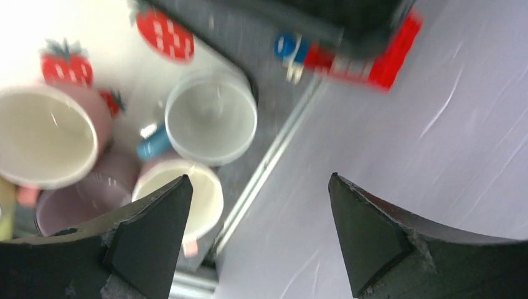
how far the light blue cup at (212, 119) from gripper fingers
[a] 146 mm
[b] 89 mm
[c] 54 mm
[a]
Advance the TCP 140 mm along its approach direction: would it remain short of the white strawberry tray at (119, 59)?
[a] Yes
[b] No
[a]
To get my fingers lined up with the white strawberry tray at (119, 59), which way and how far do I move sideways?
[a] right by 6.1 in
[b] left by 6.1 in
[b]
